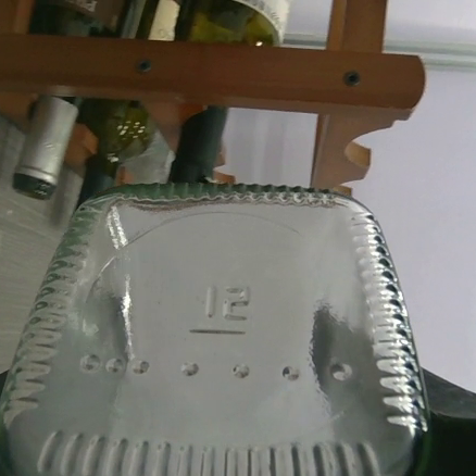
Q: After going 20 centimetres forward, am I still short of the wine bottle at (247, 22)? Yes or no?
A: yes
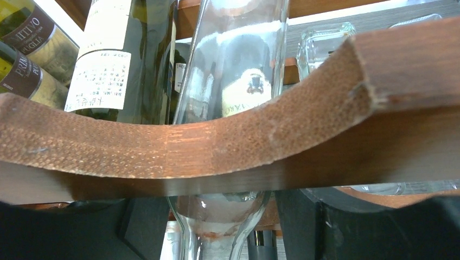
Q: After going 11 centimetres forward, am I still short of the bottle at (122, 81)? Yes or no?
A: no
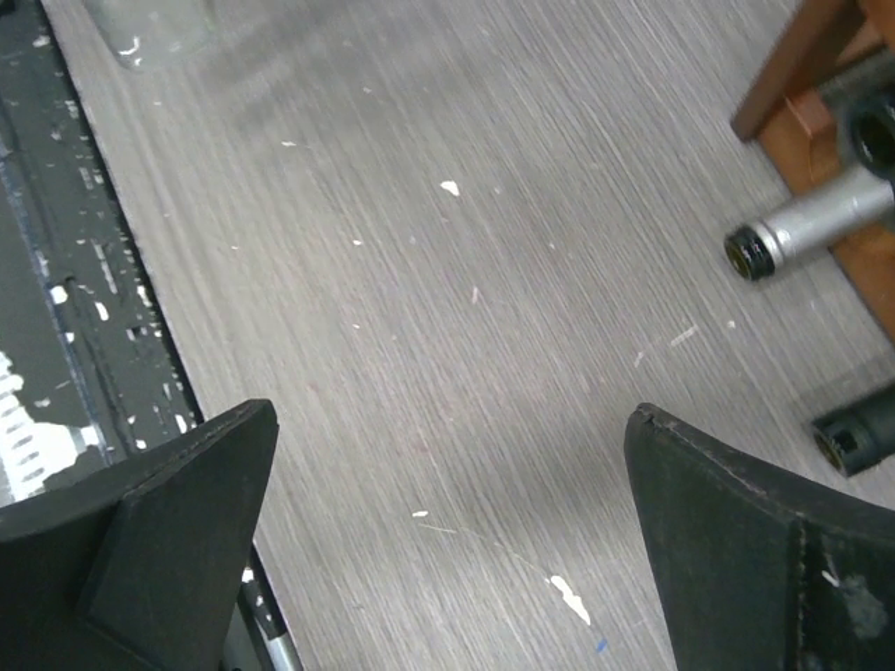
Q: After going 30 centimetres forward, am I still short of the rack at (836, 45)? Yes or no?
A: no
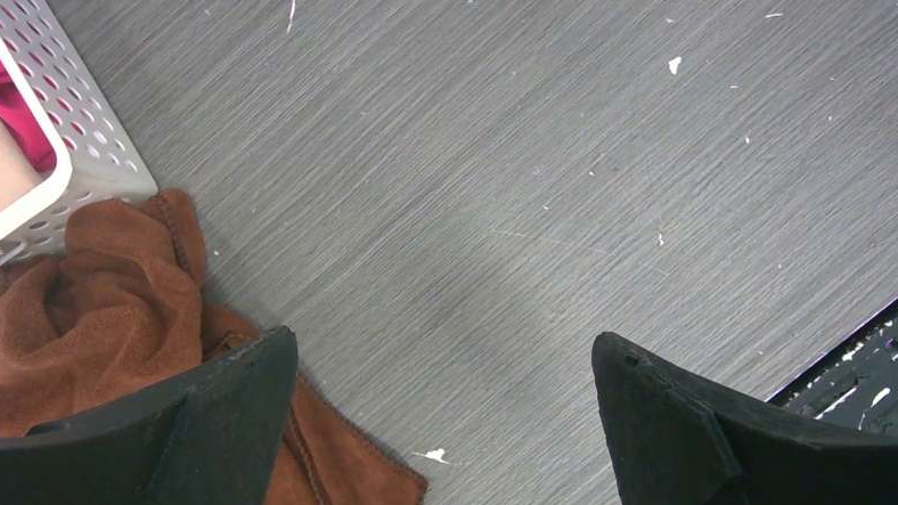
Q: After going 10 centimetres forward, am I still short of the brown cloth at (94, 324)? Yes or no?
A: no
